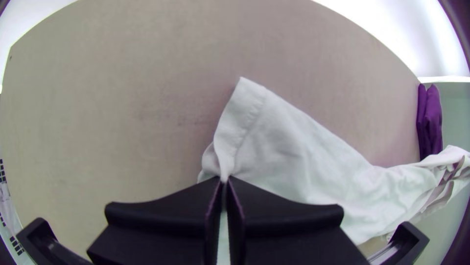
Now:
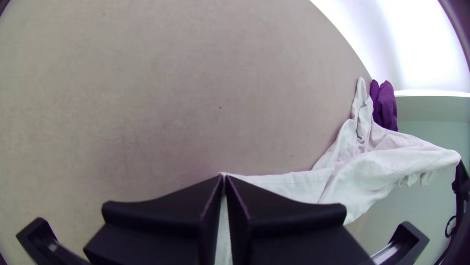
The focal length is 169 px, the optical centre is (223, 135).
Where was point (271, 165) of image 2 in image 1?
hidden
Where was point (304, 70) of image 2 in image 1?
[362, 147]
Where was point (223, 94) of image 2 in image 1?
hidden
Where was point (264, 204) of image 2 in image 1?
on the gripper
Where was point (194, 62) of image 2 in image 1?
hidden
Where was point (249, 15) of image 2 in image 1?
[315, 117]
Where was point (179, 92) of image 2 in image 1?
hidden
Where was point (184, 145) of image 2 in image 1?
hidden
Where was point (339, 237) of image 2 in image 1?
on the gripper
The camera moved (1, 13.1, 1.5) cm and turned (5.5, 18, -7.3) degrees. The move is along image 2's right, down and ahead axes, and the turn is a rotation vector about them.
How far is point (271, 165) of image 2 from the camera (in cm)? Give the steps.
In image 1: hidden, so can't triangulate
Depth ~ 15.7 cm
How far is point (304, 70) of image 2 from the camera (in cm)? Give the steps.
In image 1: (362, 147)
Lens distortion: too large to triangulate
Depth ~ 18.3 cm
